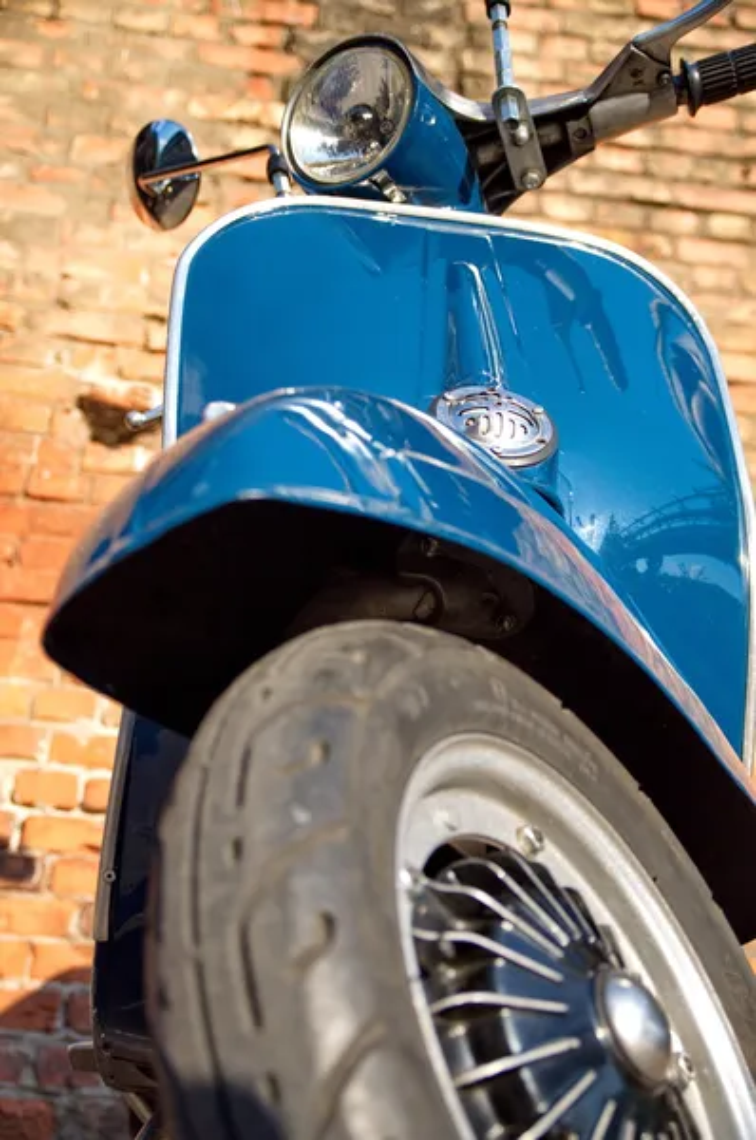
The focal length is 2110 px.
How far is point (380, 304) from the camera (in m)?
1.733
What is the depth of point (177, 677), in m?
1.352
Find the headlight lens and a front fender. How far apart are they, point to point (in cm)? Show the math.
Headlight lens: at (348, 114), depth ~ 185.9 cm
Front fender: at (325, 462), depth ~ 120.3 cm
Difference in the image plane ~ 34.0 cm
Depth difference = 185.9 - 120.3 = 65.6 cm
Straight-line distance = sqrt(difference in the image plane**2 + depth difference**2) = sqrt(34.0**2 + 65.6**2) = 73.9 cm
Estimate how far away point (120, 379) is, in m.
2.617
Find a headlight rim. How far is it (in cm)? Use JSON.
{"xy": [308, 78], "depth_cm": 187.2}
